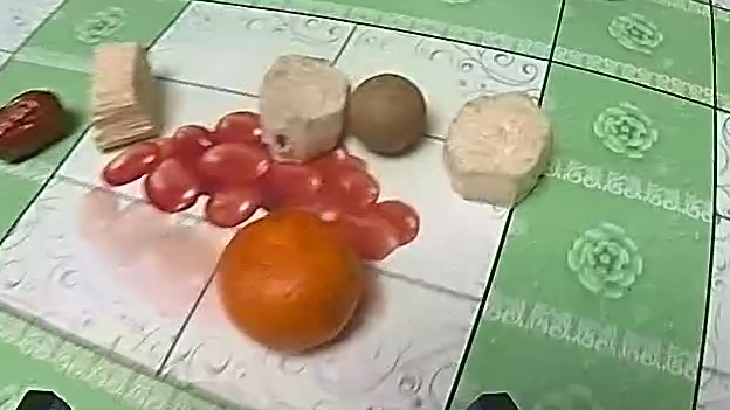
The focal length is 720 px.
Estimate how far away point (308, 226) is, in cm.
16.3
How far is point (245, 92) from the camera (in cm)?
23.3
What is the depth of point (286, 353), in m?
0.17
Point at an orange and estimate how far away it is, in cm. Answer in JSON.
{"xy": [293, 279], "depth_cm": 15.6}
